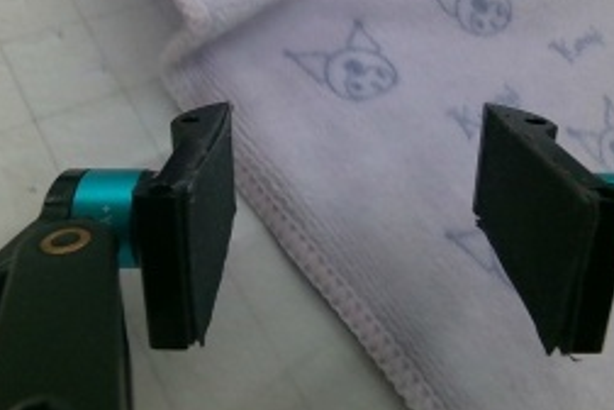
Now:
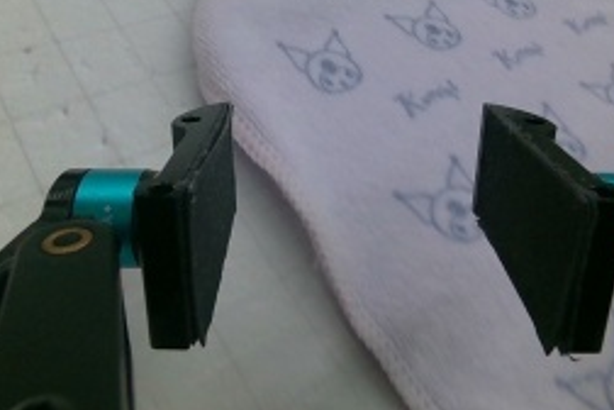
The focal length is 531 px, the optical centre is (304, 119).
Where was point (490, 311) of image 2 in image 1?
hidden
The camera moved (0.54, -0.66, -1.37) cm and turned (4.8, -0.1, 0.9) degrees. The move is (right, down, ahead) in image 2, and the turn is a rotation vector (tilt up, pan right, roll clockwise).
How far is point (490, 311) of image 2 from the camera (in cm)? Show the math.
Match in image 1: hidden, so can't triangulate
Depth by eye ≈ 13.8 cm
